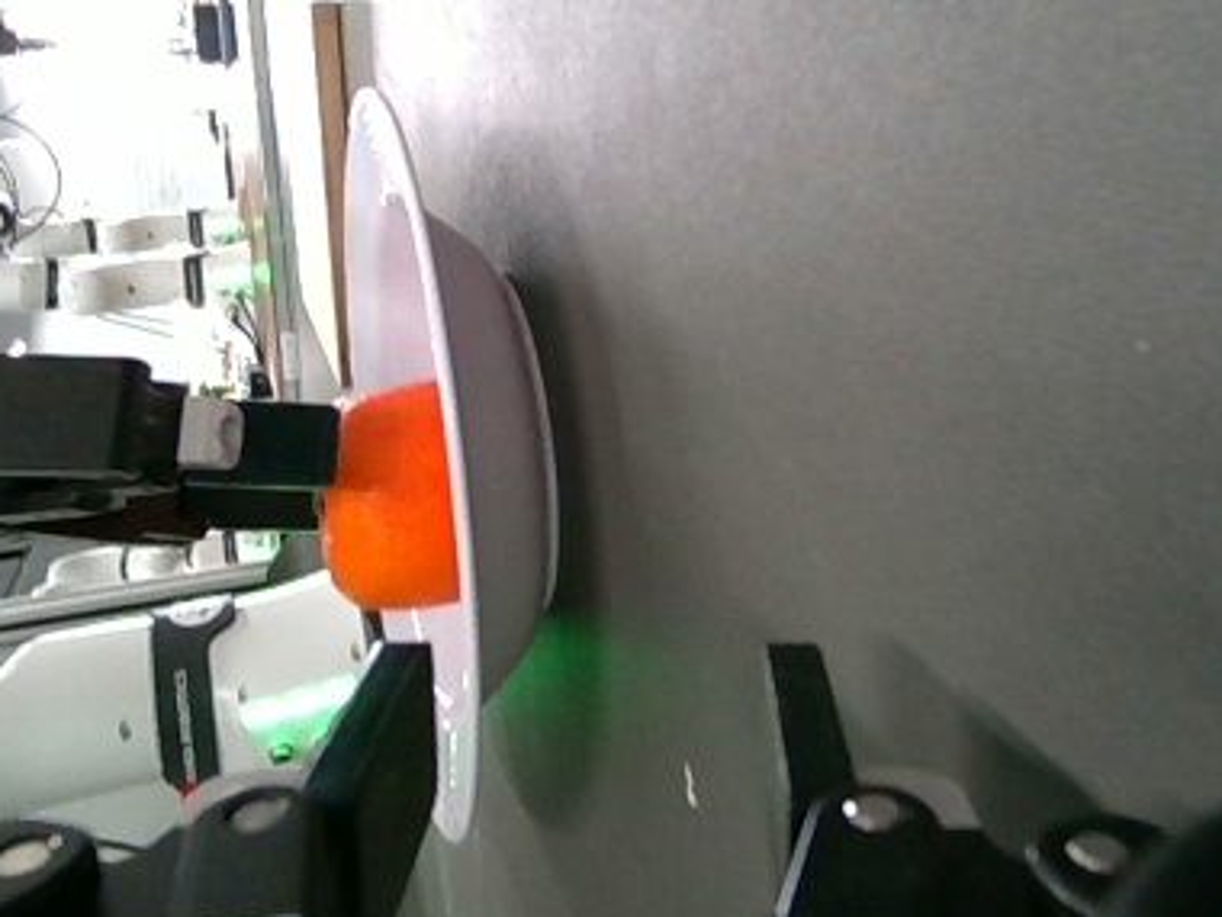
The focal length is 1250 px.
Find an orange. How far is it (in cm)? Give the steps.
Position in the image: (390, 493)
Endpoints: (378, 390), (394, 608)
Span in the image = sqrt((394 - 378)^2 + (608 - 390)^2) = 219 px
True span ≈ 6.1 cm
Distance from the camera = focal length * true span / span in the image = 1250 * 6.1 / 219 = 34.8 cm
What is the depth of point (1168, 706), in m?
0.121
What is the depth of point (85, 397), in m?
0.326
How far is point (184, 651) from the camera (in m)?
0.841
